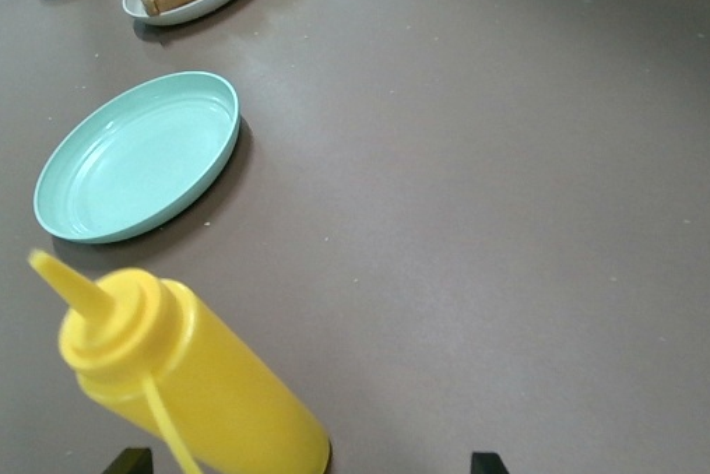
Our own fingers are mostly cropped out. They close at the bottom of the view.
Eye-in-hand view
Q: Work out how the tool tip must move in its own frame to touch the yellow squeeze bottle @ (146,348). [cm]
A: 5.3 cm left; 3.4 cm up; 0.7 cm forward
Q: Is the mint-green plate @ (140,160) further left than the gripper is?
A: yes
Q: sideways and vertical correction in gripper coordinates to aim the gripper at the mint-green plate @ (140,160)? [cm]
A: 17.6 cm left; 11.7 cm up
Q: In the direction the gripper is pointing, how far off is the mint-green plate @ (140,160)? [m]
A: 0.335 m
